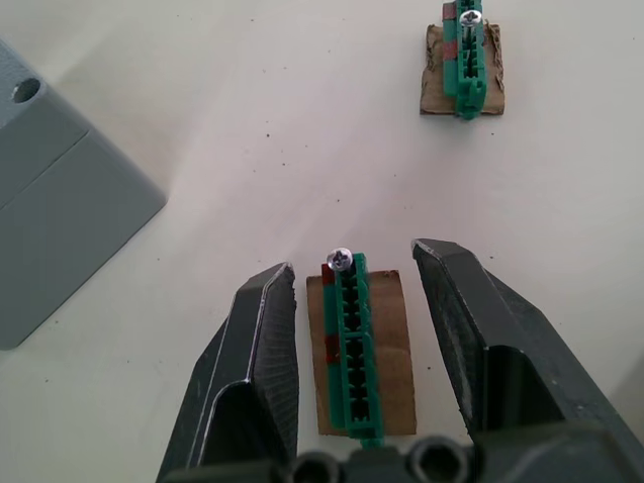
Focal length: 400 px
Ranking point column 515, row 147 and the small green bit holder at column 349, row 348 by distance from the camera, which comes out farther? point column 515, row 147
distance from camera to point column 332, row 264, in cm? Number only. 9.5
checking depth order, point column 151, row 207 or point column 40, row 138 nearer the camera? point column 40, row 138
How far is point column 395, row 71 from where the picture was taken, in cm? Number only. 12.9
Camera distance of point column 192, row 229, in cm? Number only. 11.8
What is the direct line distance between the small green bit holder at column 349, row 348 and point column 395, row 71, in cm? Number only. 9.1
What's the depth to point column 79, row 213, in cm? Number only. 11.0
